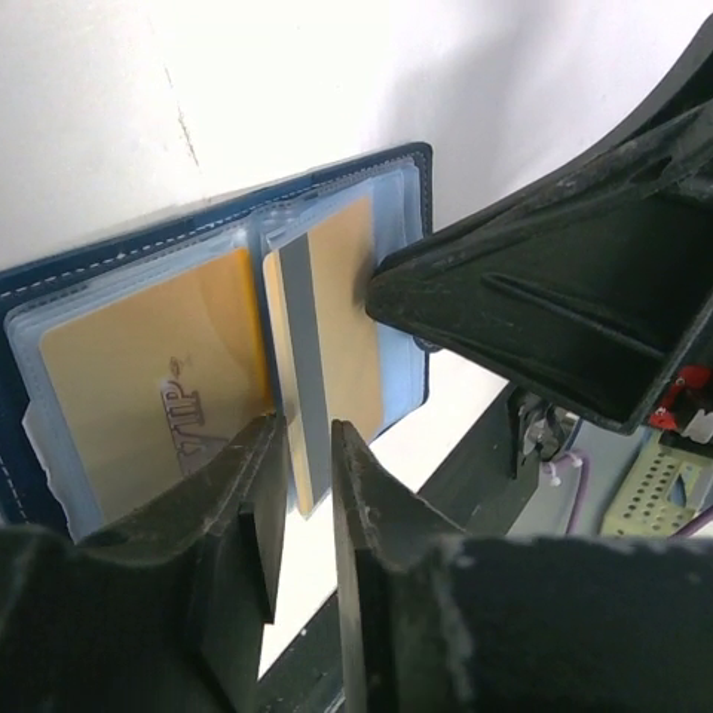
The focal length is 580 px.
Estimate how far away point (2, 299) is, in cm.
10.7
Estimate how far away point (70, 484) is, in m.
0.127
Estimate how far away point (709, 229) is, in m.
0.135
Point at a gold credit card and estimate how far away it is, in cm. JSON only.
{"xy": [161, 372], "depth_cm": 13.4}
